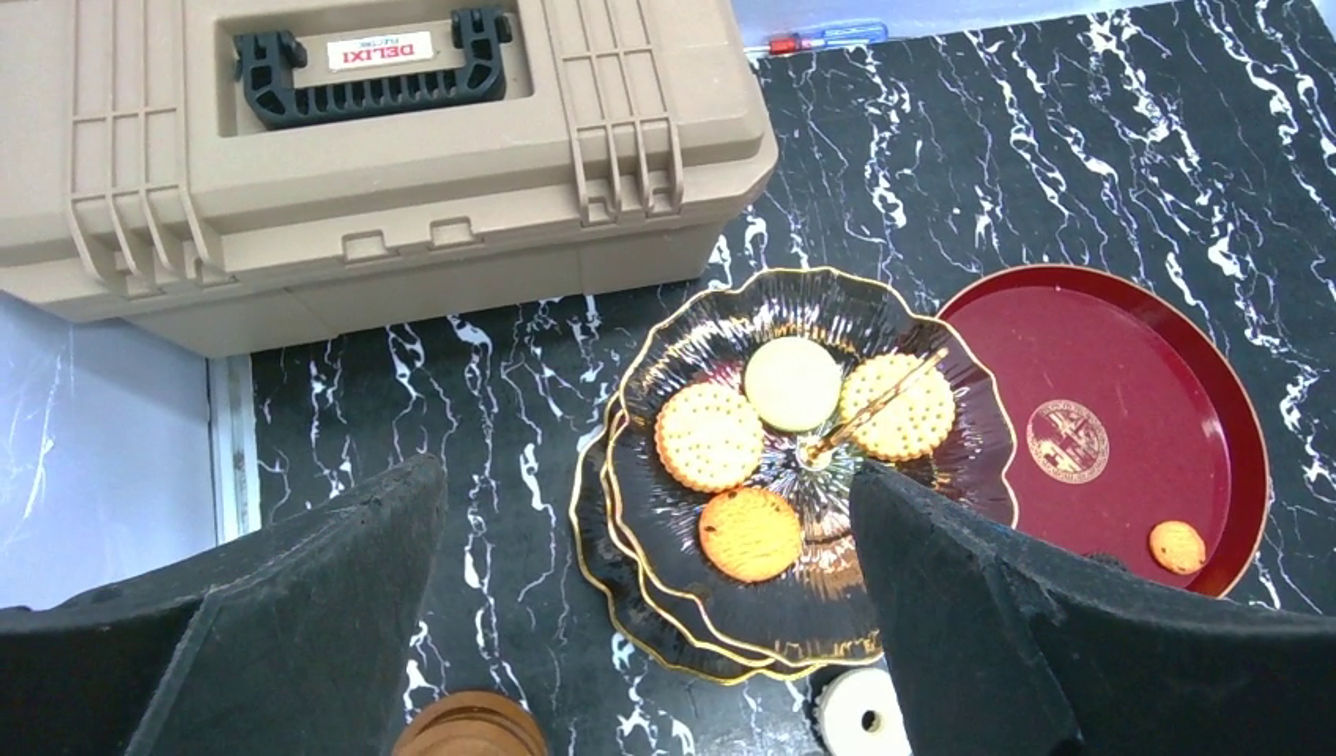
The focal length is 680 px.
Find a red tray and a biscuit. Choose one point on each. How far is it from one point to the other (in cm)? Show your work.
Red tray: pixel (1125, 400), depth ≈ 57.8 cm
Biscuit: pixel (749, 518), depth ≈ 28.8 cm
Gap across the image ≈ 36.6 cm
Depth gap = 57.8 − 28.8 = 29.0 cm
Straight-line distance = √(gap across the image² + depth gap²) = √(36.6² + 29.0²) = 46.7 cm
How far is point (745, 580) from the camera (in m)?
0.279
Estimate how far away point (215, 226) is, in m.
0.360
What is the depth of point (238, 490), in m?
0.523
